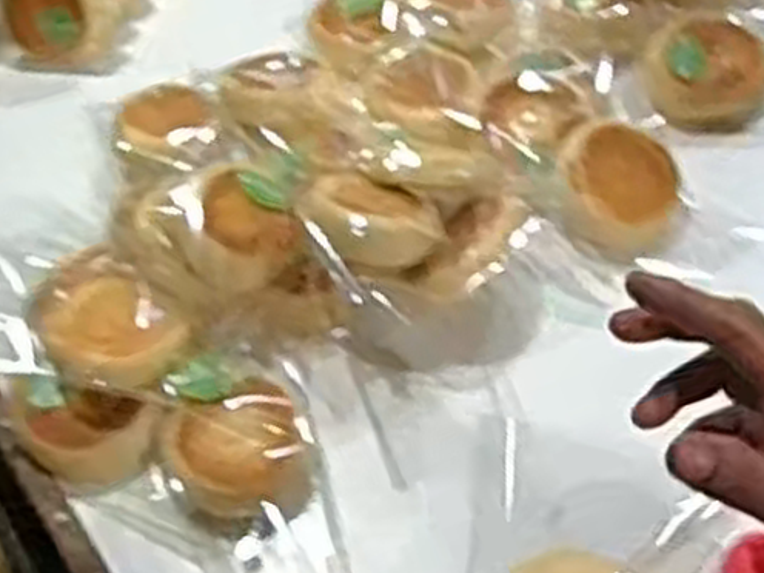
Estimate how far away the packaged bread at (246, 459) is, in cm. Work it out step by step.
Edges: (159, 456), (315, 456)
True span ≈ 9.7 cm
Span in pixels = 315 − 159 = 156 px
Focal length ≈ 1220 px
Distance from the camera = focal length × true span / span in pixels = 1220 × 9.7 / 156 = 75.9 cm
